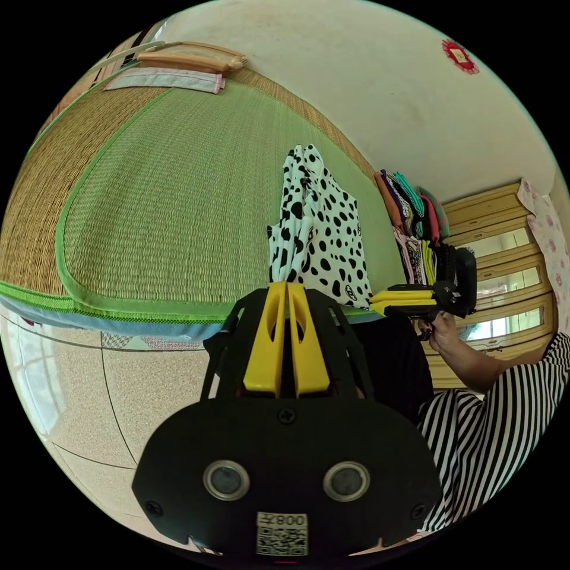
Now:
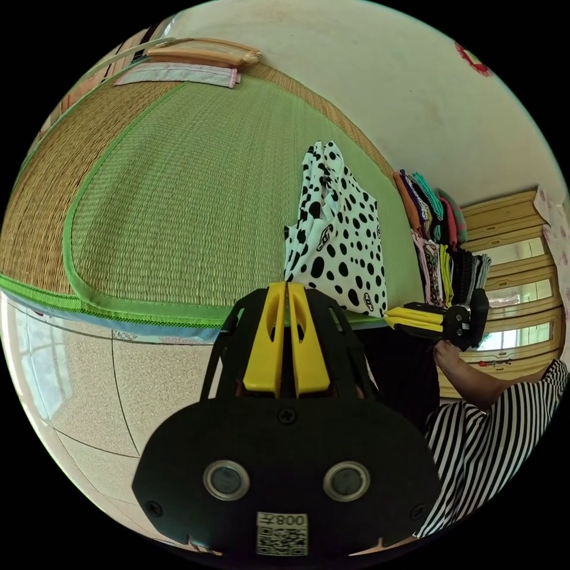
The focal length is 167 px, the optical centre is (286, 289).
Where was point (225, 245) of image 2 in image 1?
[210, 245]
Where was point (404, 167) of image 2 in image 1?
[385, 167]
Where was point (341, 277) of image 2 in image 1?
[324, 272]
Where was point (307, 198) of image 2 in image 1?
[288, 199]
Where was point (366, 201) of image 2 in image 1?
[346, 200]
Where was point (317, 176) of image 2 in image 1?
[298, 177]
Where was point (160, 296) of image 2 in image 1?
[149, 294]
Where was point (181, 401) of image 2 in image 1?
[174, 408]
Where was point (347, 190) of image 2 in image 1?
[327, 190]
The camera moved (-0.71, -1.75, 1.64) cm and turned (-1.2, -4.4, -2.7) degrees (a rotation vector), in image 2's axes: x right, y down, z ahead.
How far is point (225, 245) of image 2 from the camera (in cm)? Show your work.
Same point in image 1: (210, 245)
Lens distortion: too large to triangulate
Depth by eye: about 29.7 cm
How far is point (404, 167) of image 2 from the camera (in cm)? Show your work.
Same point in image 1: (385, 167)
Lens distortion: too large to triangulate
Depth by eye: about 132.6 cm
